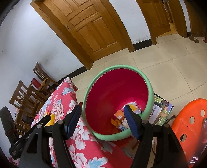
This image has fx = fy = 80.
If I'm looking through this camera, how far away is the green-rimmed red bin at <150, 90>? 166 millimeters.
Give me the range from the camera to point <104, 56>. 1544 millimeters.
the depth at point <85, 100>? 302 millimeters.
